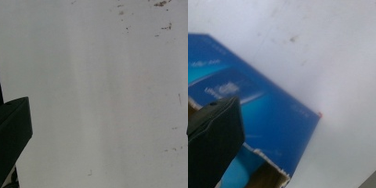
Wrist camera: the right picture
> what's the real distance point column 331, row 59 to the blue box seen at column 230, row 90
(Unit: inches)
6.2 inches.
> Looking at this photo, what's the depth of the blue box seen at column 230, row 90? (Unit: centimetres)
26.4 centimetres.
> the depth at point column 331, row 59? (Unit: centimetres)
31.3 centimetres.
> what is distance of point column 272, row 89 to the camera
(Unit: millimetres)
331 millimetres.
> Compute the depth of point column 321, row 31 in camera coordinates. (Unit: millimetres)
307 millimetres.
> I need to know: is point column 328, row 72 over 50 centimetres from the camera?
No.
